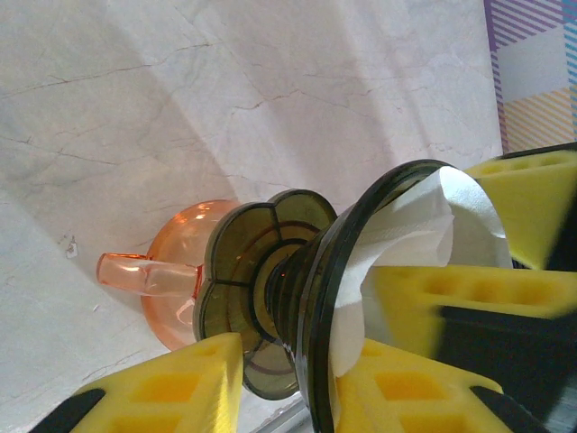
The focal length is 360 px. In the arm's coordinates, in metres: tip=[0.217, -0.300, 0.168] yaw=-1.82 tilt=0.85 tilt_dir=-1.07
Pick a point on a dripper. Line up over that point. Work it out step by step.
Dripper: at (271, 271)
Spot straight below the gripper: (286, 351)
Gap right in the image ~ 0.037 m, after correcting for the viewing angle (in raw pixels, the point is left of the landing spot)
Gap up in the image ~ 0.017 m
Image right, in the arm's axes = (cos(yaw), sin(yaw)) = (cos(-1.82), sin(-1.82)) = (-0.247, -0.969)
Image up, in the arm's axes = (-sin(yaw), cos(yaw)) = (0.969, -0.247)
Move = gap right * image right + gap up * image up = 0.037 * (-0.247, -0.969) + 0.017 * (0.969, -0.247) = (0.007, -0.040) m
New position = tip + move = (0.217, -0.300) + (0.007, -0.040) = (0.224, -0.340) m
Length of the move = sqrt(0.007**2 + (-0.040)**2) = 0.041 m
Lined up to begin with (within 0.02 m)? 0.041 >= 0.02, so no
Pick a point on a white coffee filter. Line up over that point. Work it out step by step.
White coffee filter: at (424, 216)
Spot straight below the gripper: (286, 351)
Gap right in the image ~ 0.033 m
Gap up in the image ~ 0.036 m
Image right, in the arm's axes = (cos(yaw), sin(yaw)) = (cos(-1.82), sin(-1.82)) = (-0.247, -0.969)
Image up, in the arm's axes = (-sin(yaw), cos(yaw)) = (0.969, -0.247)
Move = gap right * image right + gap up * image up = 0.033 * (-0.247, -0.969) + 0.036 * (0.969, -0.247) = (0.027, -0.041) m
New position = tip + move = (0.217, -0.300) + (0.027, -0.041) = (0.244, -0.341) m
Length of the move = sqrt(0.027**2 + (-0.041)**2) = 0.049 m
Lined up to begin with (within 0.02 m)? 0.049 >= 0.02, so no
